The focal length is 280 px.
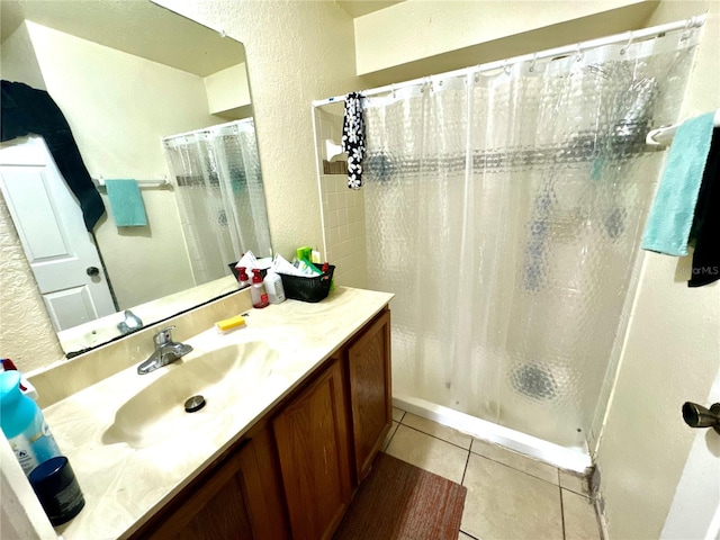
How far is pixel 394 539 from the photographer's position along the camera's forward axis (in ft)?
3.69

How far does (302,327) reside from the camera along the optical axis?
103cm

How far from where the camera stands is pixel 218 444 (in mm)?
567

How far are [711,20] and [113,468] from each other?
6.08 feet

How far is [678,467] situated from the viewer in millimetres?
679

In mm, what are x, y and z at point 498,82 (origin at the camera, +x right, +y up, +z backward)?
(559, 753, -1111)

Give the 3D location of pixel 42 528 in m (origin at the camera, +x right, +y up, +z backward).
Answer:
(-0.42, -0.34, -0.37)

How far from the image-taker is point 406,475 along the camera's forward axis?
1.37 meters

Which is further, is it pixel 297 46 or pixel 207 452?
pixel 297 46

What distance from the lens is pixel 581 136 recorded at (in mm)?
1060

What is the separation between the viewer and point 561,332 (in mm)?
1282

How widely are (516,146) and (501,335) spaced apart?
2.92ft

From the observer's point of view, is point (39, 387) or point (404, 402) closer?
point (39, 387)

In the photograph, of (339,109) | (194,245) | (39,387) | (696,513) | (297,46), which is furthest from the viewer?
(339,109)

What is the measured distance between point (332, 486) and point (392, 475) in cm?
53

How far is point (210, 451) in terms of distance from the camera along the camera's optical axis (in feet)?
1.81

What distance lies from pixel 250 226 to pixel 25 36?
29.8 inches

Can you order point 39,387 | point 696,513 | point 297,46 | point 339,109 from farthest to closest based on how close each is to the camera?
point 339,109, point 297,46, point 39,387, point 696,513

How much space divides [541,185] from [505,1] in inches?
34.8

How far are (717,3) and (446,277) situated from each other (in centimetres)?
117

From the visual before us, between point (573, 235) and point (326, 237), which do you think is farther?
point (326, 237)

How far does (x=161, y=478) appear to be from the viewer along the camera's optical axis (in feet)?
1.66

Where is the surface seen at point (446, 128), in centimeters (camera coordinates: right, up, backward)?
(39, 65, -126)
